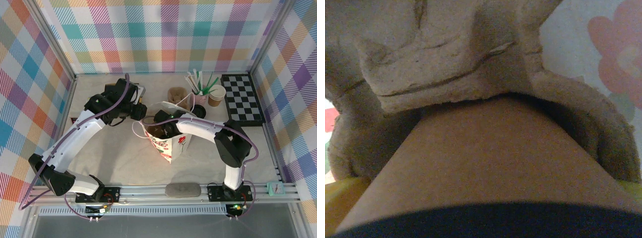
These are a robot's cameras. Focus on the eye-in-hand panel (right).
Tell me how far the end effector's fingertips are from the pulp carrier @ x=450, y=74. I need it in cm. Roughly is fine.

5 cm in a straight line.

